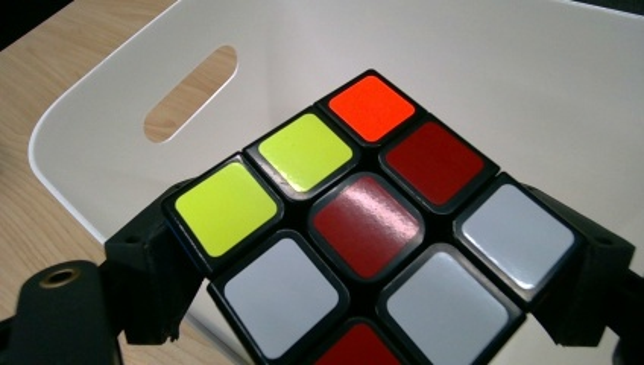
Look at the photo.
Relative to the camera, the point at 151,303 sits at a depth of 6.9 centimeters.
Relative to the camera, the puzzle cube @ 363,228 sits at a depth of 6.8 centimeters.
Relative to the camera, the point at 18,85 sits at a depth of 41.5 centimeters.
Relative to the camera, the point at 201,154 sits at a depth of 23.9 centimeters.
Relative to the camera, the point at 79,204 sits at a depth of 13.1 centimeters.
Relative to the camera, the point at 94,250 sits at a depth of 28.1 centimeters.
